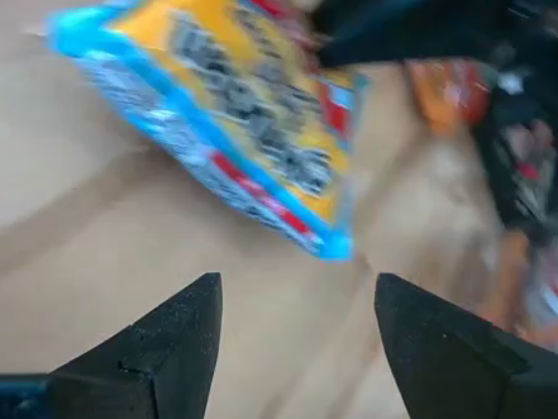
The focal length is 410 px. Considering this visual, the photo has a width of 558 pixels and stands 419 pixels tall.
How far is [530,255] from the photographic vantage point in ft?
1.289

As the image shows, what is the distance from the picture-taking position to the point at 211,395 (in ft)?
0.543

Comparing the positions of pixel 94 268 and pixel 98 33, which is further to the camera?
pixel 94 268

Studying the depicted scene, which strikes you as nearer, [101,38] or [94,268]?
[101,38]

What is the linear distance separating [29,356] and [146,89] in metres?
0.089

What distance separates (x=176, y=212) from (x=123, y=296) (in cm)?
4.0

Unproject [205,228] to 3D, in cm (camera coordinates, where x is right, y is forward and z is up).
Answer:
(-3.2, 17.5, -0.8)

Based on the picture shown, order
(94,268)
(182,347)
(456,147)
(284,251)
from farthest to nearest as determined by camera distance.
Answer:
(456,147) → (284,251) → (94,268) → (182,347)

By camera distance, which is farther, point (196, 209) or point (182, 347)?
point (196, 209)

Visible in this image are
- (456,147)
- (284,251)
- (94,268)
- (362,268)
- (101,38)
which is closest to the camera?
(101,38)

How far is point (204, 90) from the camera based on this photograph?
137 millimetres

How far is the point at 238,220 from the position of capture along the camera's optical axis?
0.190m

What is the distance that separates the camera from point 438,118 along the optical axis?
1.115ft

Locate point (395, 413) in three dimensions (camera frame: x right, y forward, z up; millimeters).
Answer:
(76, 267, -134)

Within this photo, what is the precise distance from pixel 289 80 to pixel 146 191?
0.254ft

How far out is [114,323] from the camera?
14.0 cm

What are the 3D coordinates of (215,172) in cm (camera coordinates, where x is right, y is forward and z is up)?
(-2.3, 14.8, 1.3)

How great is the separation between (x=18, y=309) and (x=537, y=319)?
0.356m

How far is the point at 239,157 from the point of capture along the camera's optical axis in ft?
0.487

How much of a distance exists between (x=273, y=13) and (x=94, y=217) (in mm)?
114

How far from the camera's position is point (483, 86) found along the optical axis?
0.460 meters

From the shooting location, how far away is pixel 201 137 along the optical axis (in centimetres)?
13.8

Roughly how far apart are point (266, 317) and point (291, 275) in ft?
0.090
